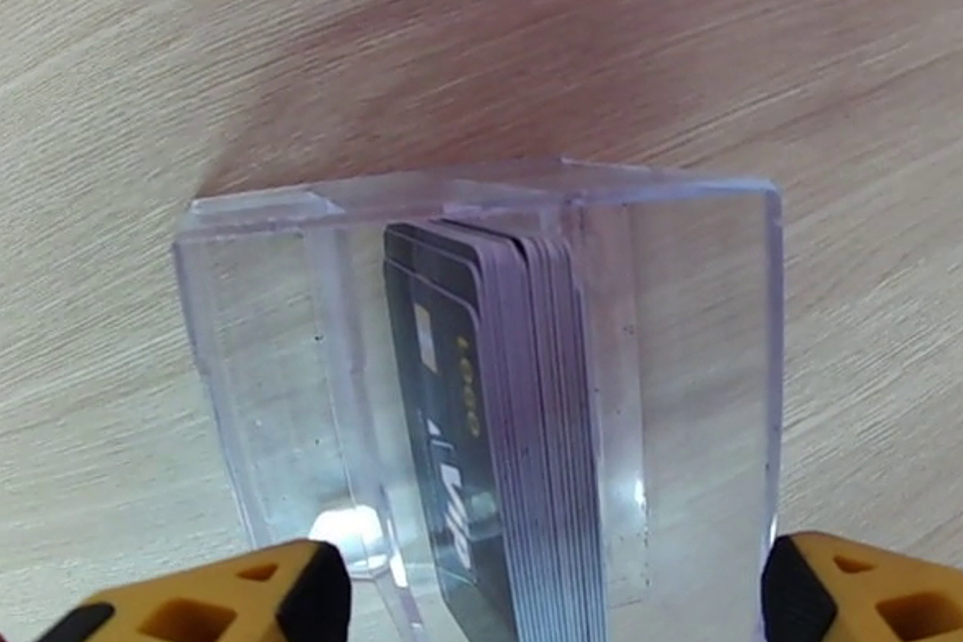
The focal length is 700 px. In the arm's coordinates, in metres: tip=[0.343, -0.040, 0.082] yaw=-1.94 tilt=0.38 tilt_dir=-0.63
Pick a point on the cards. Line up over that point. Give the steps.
Cards: pixel (500, 439)
Spot straight below the gripper: (557, 539)
Offset right in the picture ≈ -0.008 m
Offset up in the picture ≈ 0.018 m
Picture right, in the arm's axes = (cos(yaw), sin(yaw)) = (cos(-1.94), sin(-1.94)) = (-0.361, -0.933)
Picture up, in the arm's axes = (-sin(yaw), cos(yaw)) = (0.933, -0.361)
Move = offset right × picture right + offset up × picture up = -0.008 × (-0.361, -0.933) + 0.018 × (0.933, -0.361) = (0.020, 0.001) m
Goal = tip + move = (0.343, -0.040) + (0.020, 0.001) = (0.363, -0.039) m
Distance to move = √(0.020² + 0.001²) = 0.02002 m
Already lined up (within 0.02 m)? 0.02002 ≥ 0.02, so no
